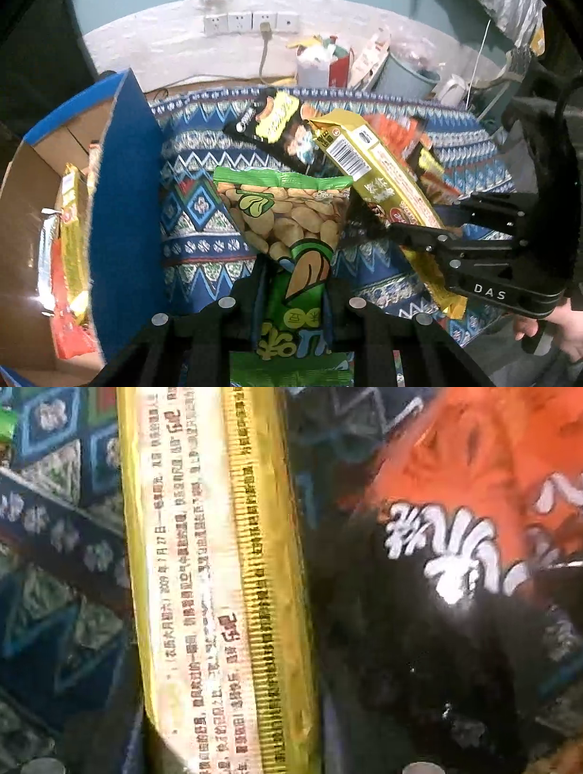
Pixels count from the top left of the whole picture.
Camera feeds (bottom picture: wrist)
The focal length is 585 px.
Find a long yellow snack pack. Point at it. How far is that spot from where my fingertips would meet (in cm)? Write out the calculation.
Where the fingertips would meet: at (239, 681), depth: about 12.9 cm
Long yellow snack pack: at (224, 570), depth: about 10.0 cm
Ahead = object depth - fingertip depth = 10.0 - 12.9 = -2.9 cm
Right of the fingertips: about -0.3 cm
Down from the fingertips: about -2.8 cm
Straight-line distance = sqrt(ahead^2 + right^2 + down^2) = sqrt((-2.9)^2 + (-0.3)^2 + (-2.8)^2) = 4.0 cm
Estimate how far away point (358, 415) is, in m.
0.216
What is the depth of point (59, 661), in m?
0.199
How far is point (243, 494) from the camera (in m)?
0.103
